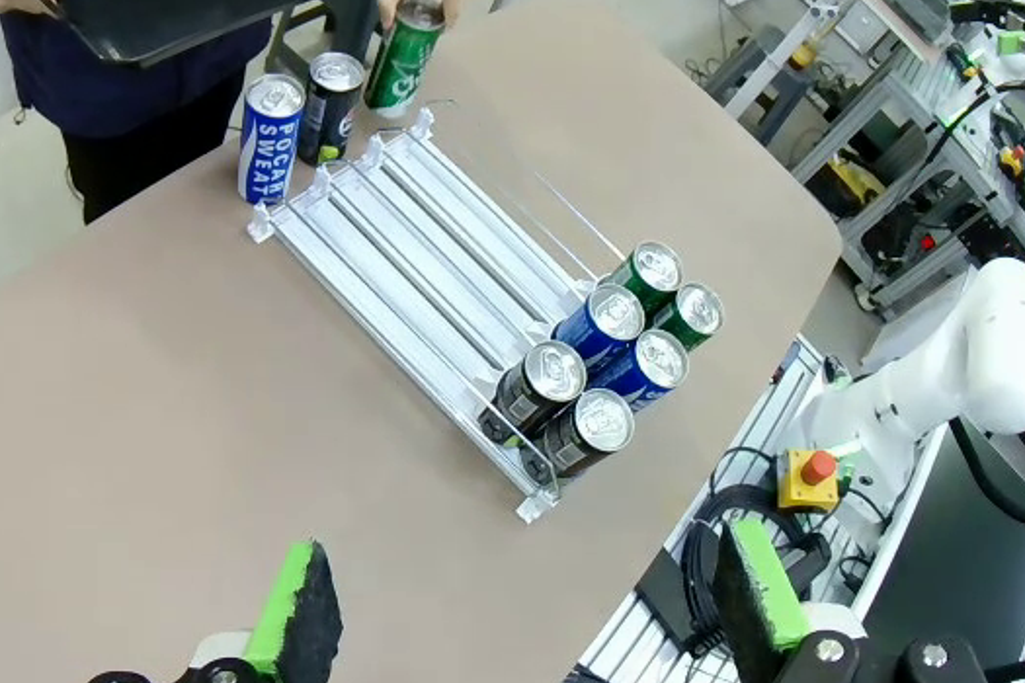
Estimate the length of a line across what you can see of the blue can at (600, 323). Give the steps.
Physical size ≈ 4.7 cm
Opposite edges: (583, 306), (624, 348)
Apparent size = √((624 - 583)² + (348 - 306)²) = 59 px
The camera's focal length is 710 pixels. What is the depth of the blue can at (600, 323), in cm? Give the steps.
Depth = focal length × physical size / apparent size = 710 × 4.7 / 59 = 56.6 cm
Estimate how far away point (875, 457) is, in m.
0.868
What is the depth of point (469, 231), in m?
0.726
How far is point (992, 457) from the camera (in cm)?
101.0
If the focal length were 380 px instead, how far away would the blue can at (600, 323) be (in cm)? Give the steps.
Depth = focal length × physical size / apparent size = 380 × 4.7 / 59 = 30.3 cm
